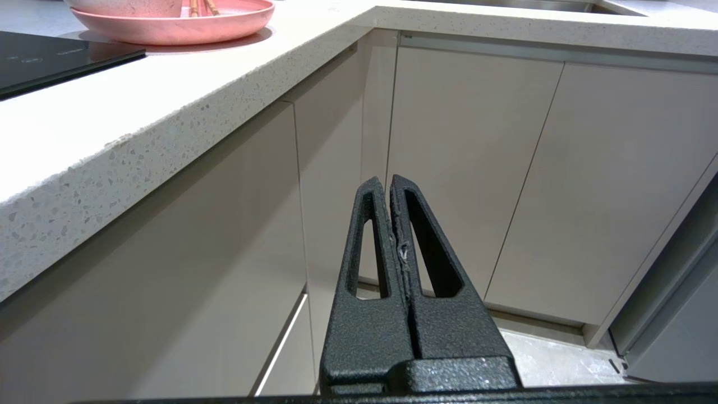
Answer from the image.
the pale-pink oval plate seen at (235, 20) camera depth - 34.9 centimetres
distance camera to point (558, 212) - 83.0 centimetres
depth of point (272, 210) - 43.5 centimetres
